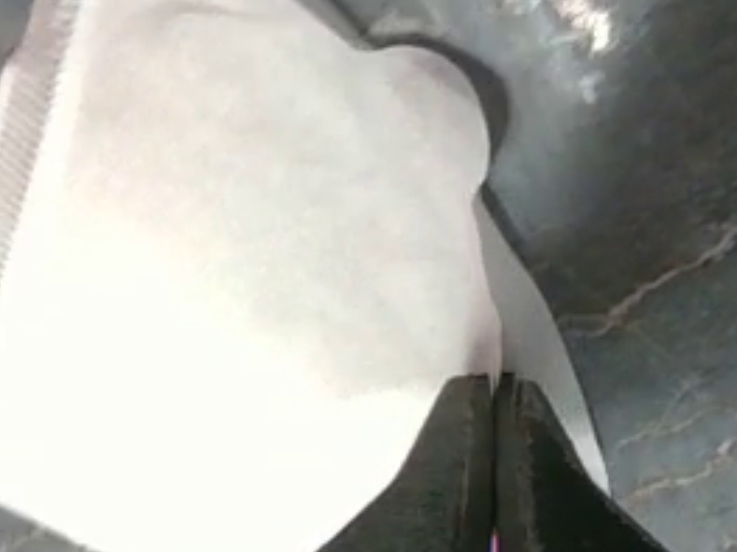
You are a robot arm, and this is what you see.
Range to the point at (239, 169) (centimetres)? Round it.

15 centimetres

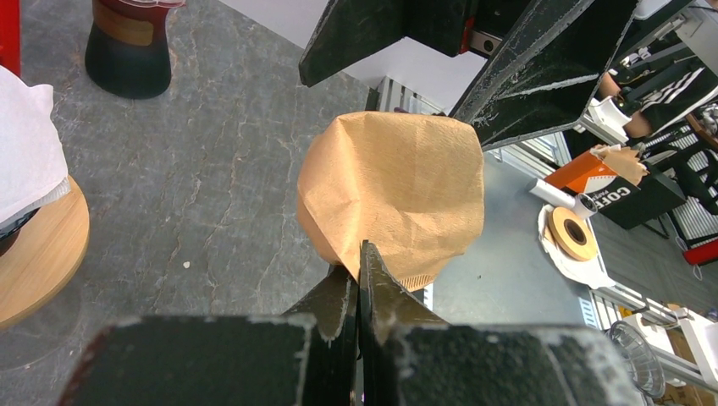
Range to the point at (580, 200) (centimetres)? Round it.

79 centimetres

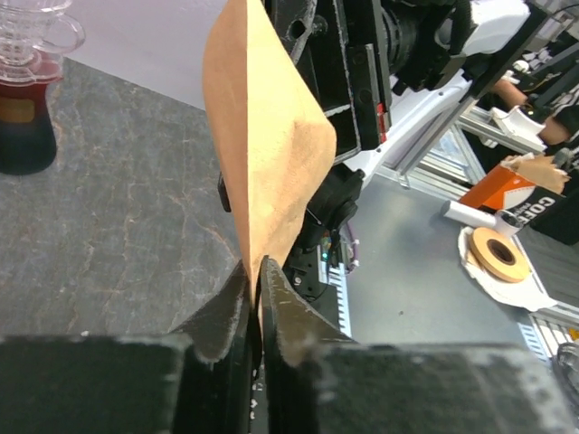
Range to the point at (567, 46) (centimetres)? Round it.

119 centimetres

